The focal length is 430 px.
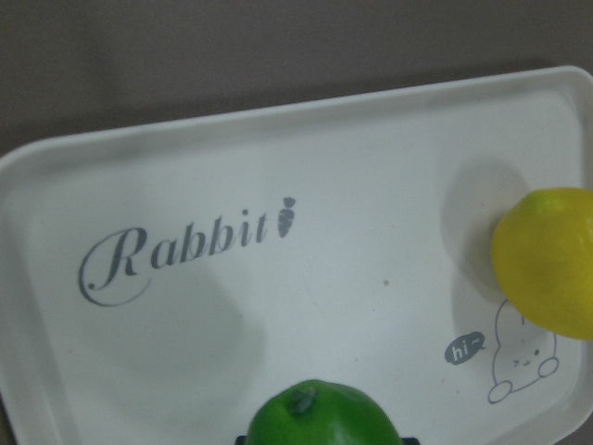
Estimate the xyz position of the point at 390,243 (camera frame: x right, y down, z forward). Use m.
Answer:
(0.045, 0.009, 0.209)

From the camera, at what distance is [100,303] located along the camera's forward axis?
0.160m

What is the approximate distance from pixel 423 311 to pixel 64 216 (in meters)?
0.171

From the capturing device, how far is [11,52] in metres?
0.140

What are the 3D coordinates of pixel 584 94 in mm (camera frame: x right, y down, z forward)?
(160, -73, 239)

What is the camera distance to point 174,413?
17.7 cm

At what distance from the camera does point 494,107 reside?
223 millimetres

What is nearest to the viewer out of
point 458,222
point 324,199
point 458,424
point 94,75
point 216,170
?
point 94,75

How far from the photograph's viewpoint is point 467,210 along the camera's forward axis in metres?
0.225

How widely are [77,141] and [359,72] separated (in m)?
0.118

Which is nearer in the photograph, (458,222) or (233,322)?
(233,322)

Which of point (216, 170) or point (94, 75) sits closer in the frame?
point (94, 75)

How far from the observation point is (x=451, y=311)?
23.1cm

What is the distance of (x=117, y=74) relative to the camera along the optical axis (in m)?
0.153

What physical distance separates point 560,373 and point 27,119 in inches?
12.56

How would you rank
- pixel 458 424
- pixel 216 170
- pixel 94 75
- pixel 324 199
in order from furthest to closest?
pixel 458 424 > pixel 324 199 > pixel 216 170 > pixel 94 75

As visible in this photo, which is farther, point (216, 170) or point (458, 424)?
point (458, 424)

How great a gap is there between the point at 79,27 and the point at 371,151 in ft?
0.408

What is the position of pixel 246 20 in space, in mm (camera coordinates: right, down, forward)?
(-20, -80, 169)

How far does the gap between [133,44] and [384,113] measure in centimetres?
10.7

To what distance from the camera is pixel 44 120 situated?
14.7cm

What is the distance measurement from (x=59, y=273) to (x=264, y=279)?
78 millimetres

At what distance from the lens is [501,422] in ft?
0.851
